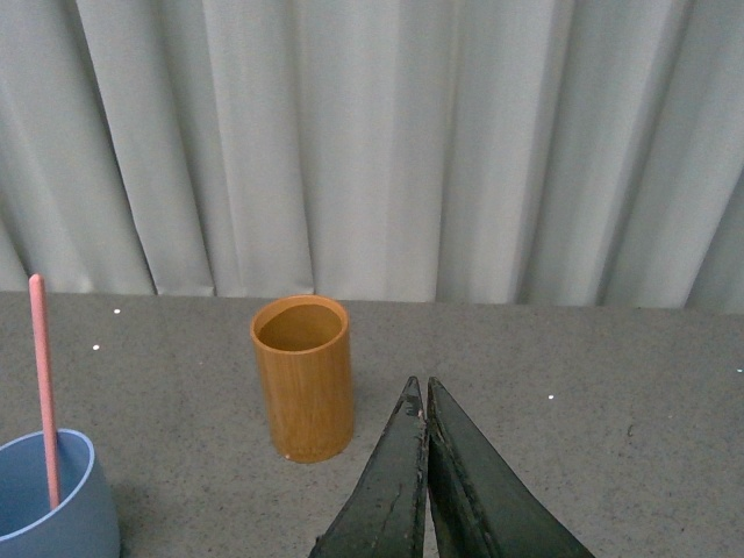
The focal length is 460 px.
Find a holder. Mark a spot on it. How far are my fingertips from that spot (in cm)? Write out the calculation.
Where the fingertips would meet: pixel (408, 388), depth ≈ 10.0 cm
Holder: pixel (305, 377), depth ≈ 36.0 cm
Forward = object depth − fingertip depth = 36.0 − 10.0 = 26.0 cm
Right of the fingertips ≈ -6.0 cm
Down from the fingertips ≈ 4.9 cm
Straight-line distance = √(forward² + right² + down²) = √(26.0² + (-6.0)² + 4.9²) = 27.1 cm
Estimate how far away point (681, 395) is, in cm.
49.2
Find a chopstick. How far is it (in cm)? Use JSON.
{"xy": [43, 390], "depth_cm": 27.0}
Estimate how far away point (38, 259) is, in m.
0.668
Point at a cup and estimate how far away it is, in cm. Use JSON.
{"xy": [54, 512], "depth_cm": 25.8}
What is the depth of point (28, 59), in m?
0.496
